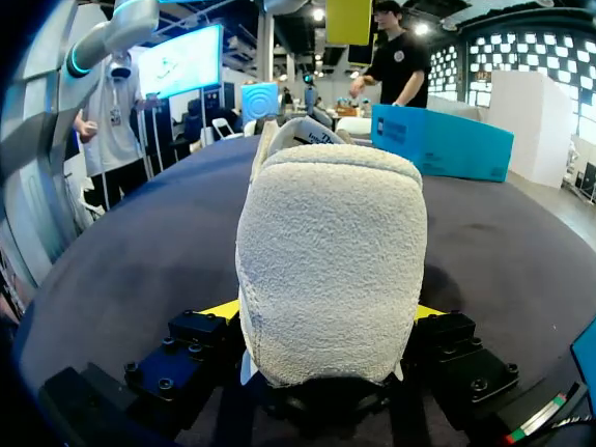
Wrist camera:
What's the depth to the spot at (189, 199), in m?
0.335 metres

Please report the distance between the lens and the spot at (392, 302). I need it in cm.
6.0 centimetres

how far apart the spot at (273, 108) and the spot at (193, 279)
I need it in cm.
312.9 centimetres

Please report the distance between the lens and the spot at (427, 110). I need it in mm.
317 millimetres

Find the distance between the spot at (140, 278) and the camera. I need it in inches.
6.9 inches

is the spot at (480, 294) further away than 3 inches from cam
Yep

